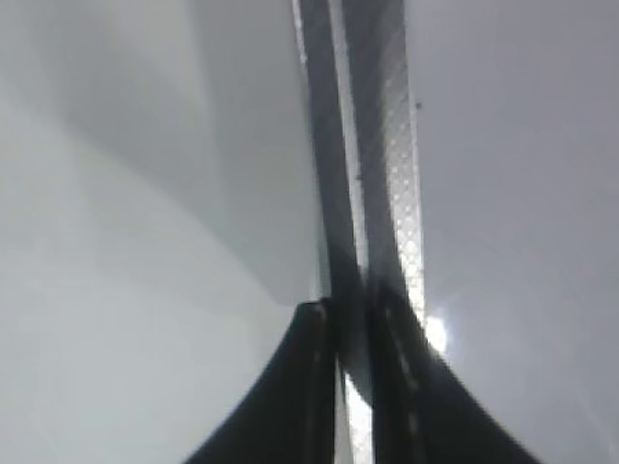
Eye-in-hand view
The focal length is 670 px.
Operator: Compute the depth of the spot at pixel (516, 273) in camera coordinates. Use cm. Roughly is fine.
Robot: 14 cm
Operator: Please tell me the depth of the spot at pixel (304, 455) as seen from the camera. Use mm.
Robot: 78 mm
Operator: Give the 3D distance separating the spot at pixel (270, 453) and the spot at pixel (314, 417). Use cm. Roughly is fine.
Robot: 1 cm
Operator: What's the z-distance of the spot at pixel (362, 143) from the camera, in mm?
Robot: 120 mm
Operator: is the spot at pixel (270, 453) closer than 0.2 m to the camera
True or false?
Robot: true
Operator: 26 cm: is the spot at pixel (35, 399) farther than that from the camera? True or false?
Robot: false
